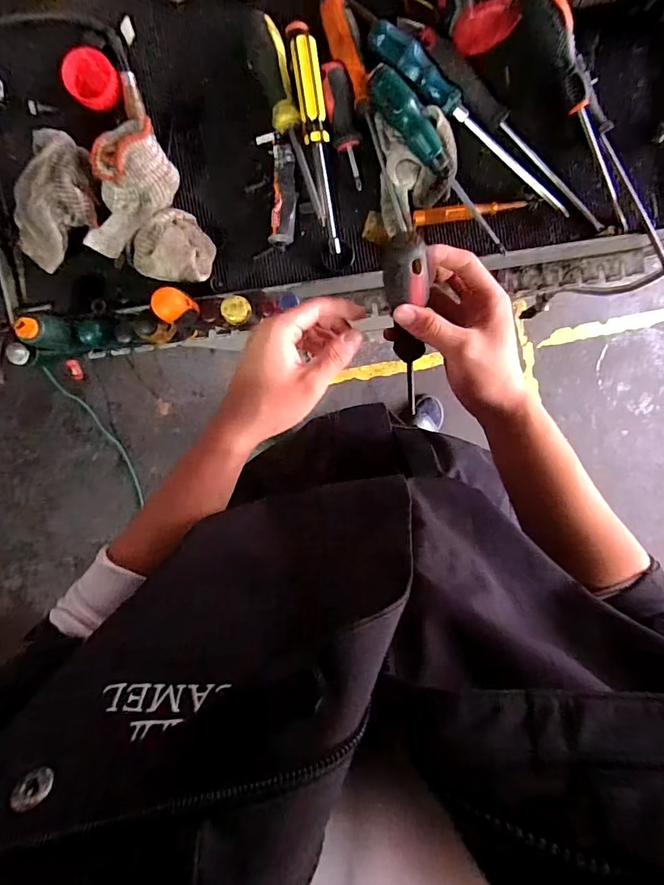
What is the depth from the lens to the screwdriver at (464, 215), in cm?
44.1
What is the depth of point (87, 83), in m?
0.416
